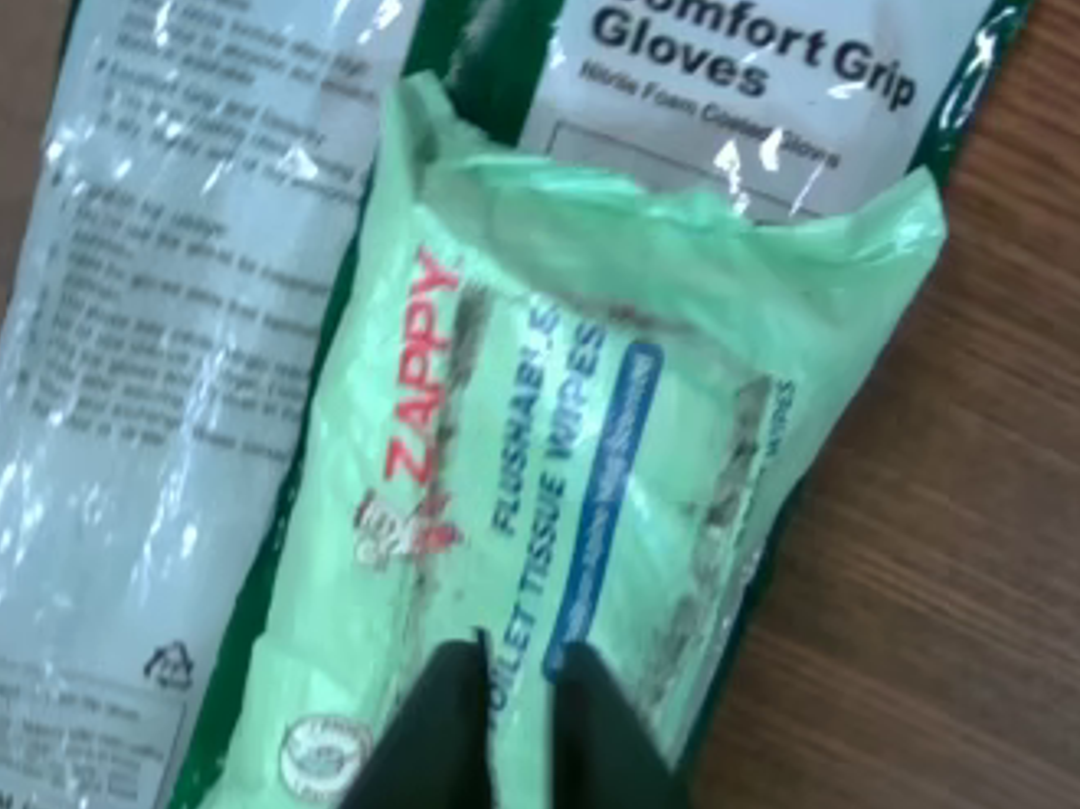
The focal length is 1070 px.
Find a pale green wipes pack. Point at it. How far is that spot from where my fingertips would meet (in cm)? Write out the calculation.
Where the fingertips would meet: pixel (518, 691), depth ≈ 9.5 cm
Pale green wipes pack: pixel (607, 342), depth ≈ 13.1 cm
Forward = object depth - fingertip depth = 13.1 - 9.5 = 3.6 cm
Right of the fingertips ≈ 1.1 cm
Down from the fingertips ≈ -3.0 cm
Straight-line distance = sqrt(forward^2 + right^2 + down^2) = sqrt(3.6^2 + 1.1^2 + (-3.0)^2) = 4.8 cm
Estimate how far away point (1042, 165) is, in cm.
17.2
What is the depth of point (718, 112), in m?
0.158
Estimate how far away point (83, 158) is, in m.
0.164
